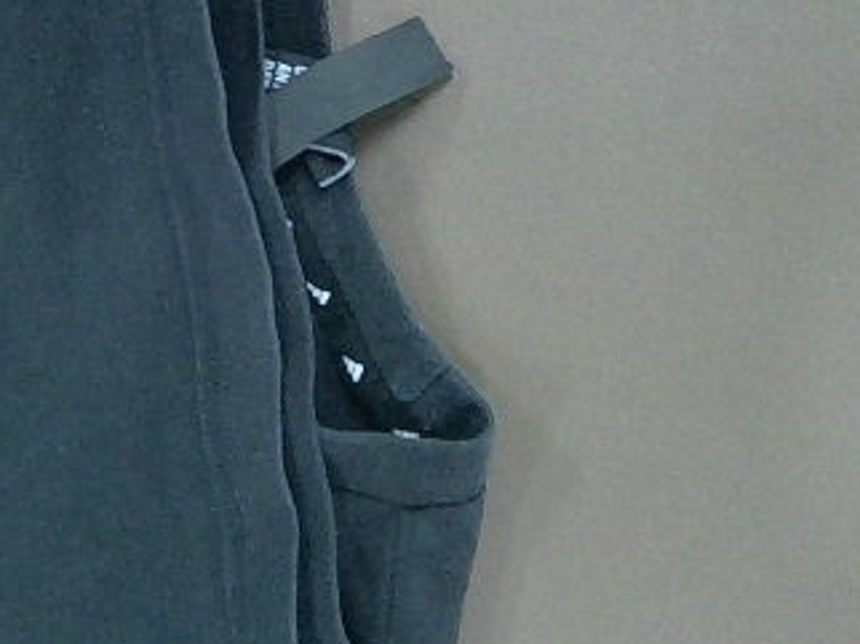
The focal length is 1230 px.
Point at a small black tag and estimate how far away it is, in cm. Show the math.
Location: (361, 89)
Opposite edges: (268, 129), (435, 45)
Apparent size = sqrt((435 - 268)^2 + (129 - 45)^2) = 187 px
Real size ≈ 4.3 cm
Depth = focal length * real size / apparent size = 1230 * 4.3 / 187 = 28.3 cm
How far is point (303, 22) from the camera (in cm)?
28.6
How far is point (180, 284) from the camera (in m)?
0.292
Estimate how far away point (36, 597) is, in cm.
30.3
